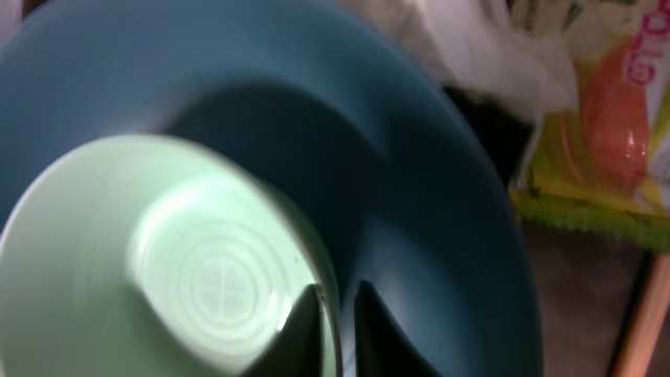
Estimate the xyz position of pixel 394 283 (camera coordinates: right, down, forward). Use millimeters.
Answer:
(22, 34, 121)

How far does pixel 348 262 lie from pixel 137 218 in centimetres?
8.8

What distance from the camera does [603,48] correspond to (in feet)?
0.34

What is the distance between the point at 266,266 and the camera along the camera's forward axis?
0.437 feet

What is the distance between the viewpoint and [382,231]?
4.82 inches

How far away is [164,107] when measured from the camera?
5.65 inches

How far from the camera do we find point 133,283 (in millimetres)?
145

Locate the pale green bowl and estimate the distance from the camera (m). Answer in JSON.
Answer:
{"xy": [188, 261], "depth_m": 0.141}

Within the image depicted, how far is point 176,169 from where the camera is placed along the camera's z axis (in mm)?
132

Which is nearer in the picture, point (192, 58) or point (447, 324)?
point (447, 324)

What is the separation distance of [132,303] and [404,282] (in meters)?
0.12

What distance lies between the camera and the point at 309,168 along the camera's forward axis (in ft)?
0.43

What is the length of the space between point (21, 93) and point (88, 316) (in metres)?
0.11

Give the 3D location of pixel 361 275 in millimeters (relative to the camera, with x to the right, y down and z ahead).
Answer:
(11, 32, 123)

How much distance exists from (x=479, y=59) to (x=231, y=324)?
0.13m

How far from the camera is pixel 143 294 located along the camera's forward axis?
145mm

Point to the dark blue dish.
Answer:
(420, 199)
